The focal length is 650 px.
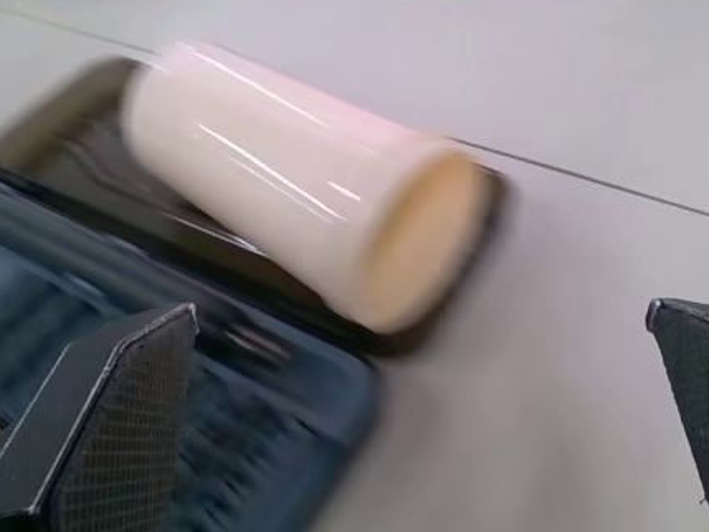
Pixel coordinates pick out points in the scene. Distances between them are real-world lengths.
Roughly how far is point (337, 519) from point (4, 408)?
101 mm

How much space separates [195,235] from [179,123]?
0.131ft

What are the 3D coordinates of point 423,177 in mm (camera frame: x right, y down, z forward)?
(20, -25, 190)

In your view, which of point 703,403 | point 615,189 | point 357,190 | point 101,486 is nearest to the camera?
point 101,486

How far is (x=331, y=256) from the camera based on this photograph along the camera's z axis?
183mm

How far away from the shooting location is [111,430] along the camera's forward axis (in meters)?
0.068

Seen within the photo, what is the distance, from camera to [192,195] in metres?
0.224

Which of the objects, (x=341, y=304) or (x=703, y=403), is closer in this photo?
(x=703, y=403)

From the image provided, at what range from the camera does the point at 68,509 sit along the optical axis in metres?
0.058

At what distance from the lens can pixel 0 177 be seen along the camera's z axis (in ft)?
0.883

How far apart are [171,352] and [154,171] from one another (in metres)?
0.159

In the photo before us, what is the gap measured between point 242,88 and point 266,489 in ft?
0.428

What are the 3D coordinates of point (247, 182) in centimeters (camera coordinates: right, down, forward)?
(-3.3, -2.6, 20.2)

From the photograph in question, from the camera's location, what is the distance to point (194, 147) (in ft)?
0.710

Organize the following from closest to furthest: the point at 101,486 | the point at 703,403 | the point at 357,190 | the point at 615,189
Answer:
the point at 101,486
the point at 703,403
the point at 357,190
the point at 615,189

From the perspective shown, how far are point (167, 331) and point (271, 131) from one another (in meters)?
0.125

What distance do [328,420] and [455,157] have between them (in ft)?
0.279

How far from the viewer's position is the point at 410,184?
0.611ft

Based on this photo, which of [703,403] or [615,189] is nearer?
[703,403]

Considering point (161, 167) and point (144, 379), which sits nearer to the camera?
point (144, 379)

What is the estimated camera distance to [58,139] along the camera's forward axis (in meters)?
0.283

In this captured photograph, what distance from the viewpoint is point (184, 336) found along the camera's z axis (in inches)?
3.81

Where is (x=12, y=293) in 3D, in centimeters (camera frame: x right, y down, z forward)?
(-11.4, 0.9, 21.1)
